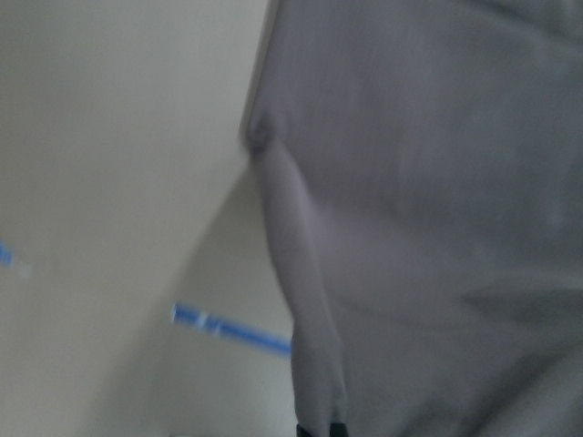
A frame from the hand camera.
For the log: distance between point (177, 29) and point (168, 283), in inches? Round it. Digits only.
7
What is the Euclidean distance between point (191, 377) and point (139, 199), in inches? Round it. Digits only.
5
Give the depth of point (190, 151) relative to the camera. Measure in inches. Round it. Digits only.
12
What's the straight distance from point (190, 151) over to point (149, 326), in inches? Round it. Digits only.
5
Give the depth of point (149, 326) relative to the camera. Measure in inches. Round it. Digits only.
12
